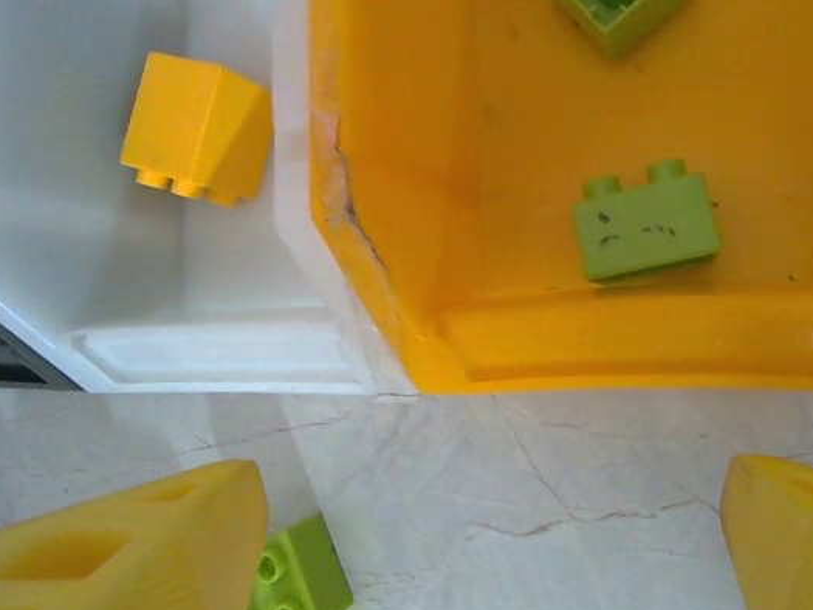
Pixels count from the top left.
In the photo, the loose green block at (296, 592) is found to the left of the gripper.
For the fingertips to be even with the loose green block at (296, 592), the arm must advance 5 cm.
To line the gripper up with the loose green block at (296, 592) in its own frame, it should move 6 cm left and 10 cm down.
